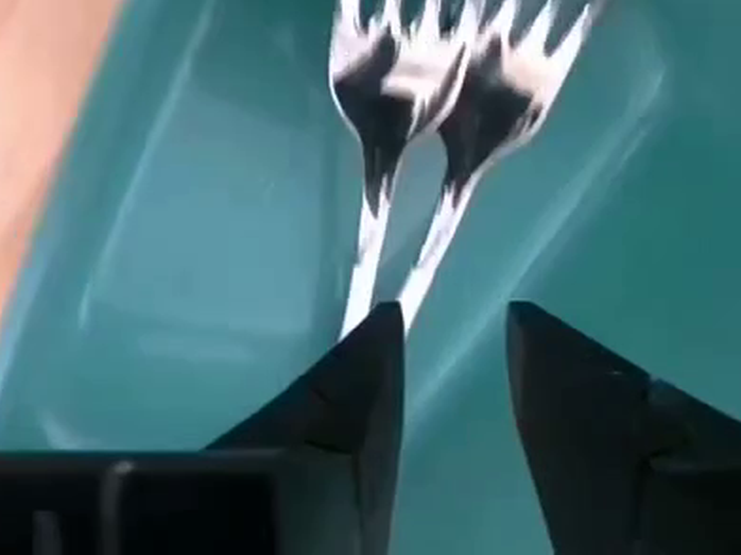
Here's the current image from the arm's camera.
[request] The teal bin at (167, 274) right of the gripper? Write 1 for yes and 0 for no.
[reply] 0
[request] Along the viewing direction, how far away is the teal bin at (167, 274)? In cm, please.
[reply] approximately 15.0 centimetres
